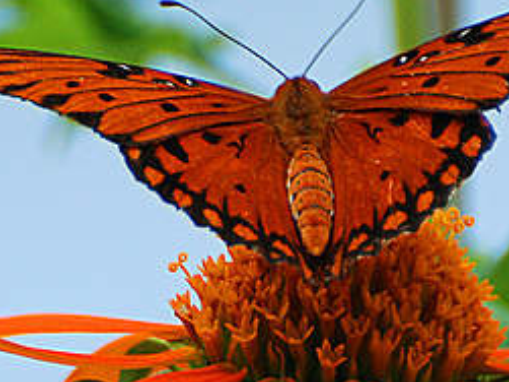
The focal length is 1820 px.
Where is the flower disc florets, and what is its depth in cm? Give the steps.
Position in the image: (351, 317)
Edges: (181, 317), (493, 317)
Size in the image = 493 - 181 = 312 px
Real size ≈ 2.4 cm
Depth = focal length · real size / size in the image = 1820 · 2.4 / 312 = 14.0 cm
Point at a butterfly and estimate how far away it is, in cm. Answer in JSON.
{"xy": [315, 133], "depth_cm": 14.5}
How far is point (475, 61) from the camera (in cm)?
14.2
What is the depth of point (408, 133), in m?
0.145
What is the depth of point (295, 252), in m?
0.141
